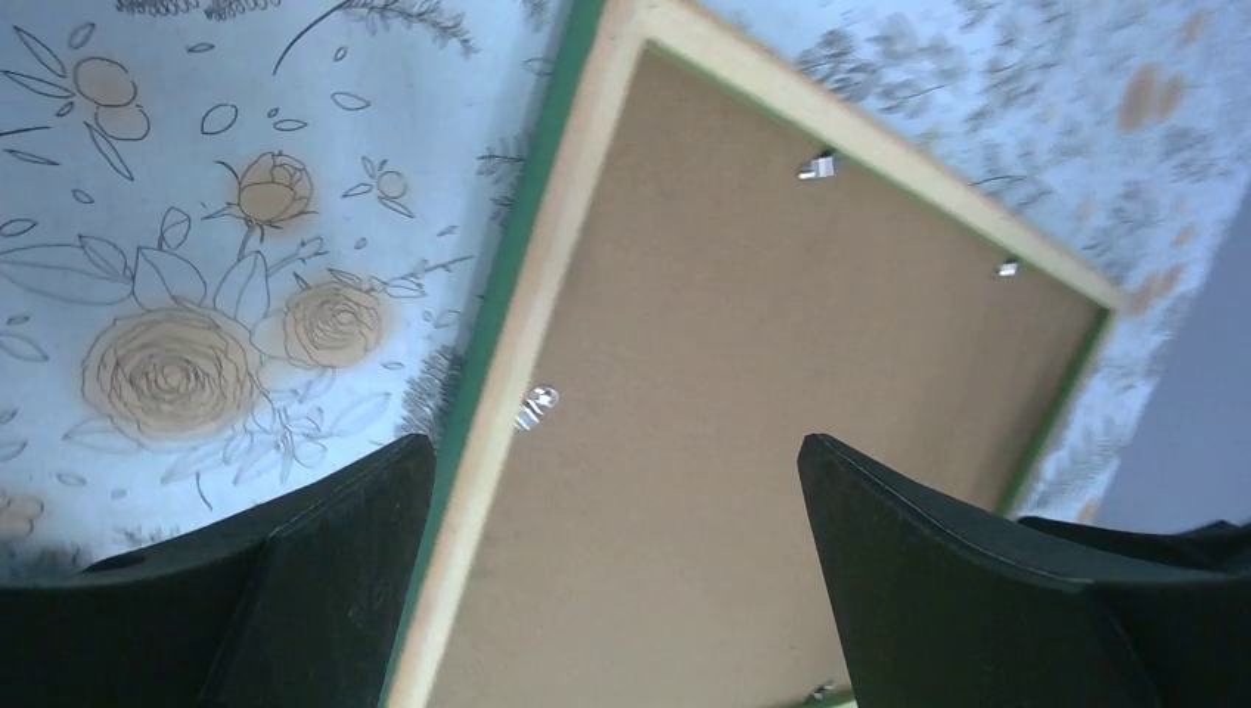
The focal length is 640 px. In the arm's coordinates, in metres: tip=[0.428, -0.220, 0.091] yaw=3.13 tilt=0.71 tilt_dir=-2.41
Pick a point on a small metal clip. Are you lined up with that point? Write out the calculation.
Small metal clip: at (540, 401)
Spot straight below the gripper: (515, 352)
Gap right in the image ≈ 0.011 m
Gap up in the image ≈ -0.025 m
Image right, in the arm's axes = (cos(yaw), sin(yaw)) = (cos(3.13), sin(3.13)) = (-1.000, 0.012)
Image up, in the arm's axes = (-sin(yaw), cos(yaw)) = (-0.012, -1.000)
Move = gap right * image right + gap up * image up = 0.011 * (-1.000, 0.012) + (-0.025) * (-0.012, -1.000) = (-0.011, 0.025) m
Target = tip + move = (0.428, -0.220) + (-0.011, 0.025) = (0.417, -0.195) m
Distance to move = sqrt((-0.011)^2 + 0.025^2) = 0.027 m
Lined up (within 0.02 m)? 0.027 >= 0.02, so no
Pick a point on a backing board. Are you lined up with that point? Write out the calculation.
Backing board: at (788, 309)
Spot straight below the gripper: (515, 352)
Gap right in the image ≈ 0.124 m
Gap up in the image ≈ -0.011 m, after correcting for the viewing angle (in raw pixels, the point is above the landing spot)
Image right, in the arm's axes = (cos(yaw), sin(yaw)) = (cos(3.13), sin(3.13)) = (-1.000, 0.012)
Image up, in the arm's axes = (-sin(yaw), cos(yaw)) = (-0.012, -1.000)
Move = gap right * image right + gap up * image up = 0.124 * (-1.000, 0.012) + (-0.011) * (-0.012, -1.000) = (-0.124, 0.012) m
Target = tip + move = (0.428, -0.220) + (-0.124, 0.012) = (0.304, -0.208) m
Distance to move = sqrt((-0.124)^2 + 0.012^2) = 0.125 m
Lined up (within 0.02 m)? 0.125 >= 0.02, so no
